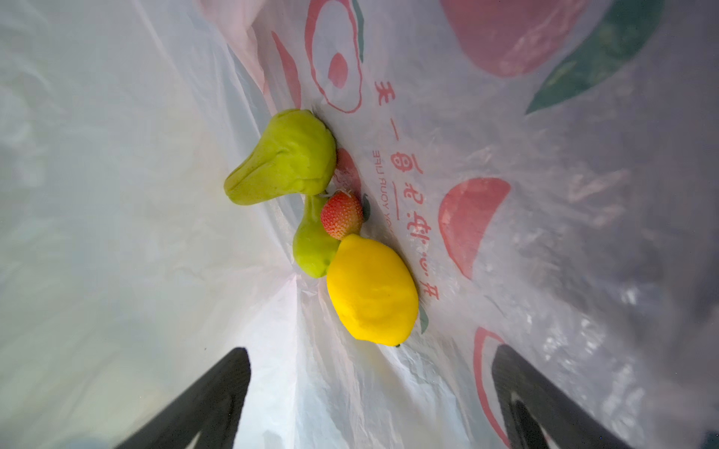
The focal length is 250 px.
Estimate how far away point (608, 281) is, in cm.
8.4
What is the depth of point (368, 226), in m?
0.223
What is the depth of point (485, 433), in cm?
16.5
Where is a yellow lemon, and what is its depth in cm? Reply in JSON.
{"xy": [372, 289], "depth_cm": 18.0}
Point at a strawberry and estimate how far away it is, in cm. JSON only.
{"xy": [342, 215], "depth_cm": 20.8}
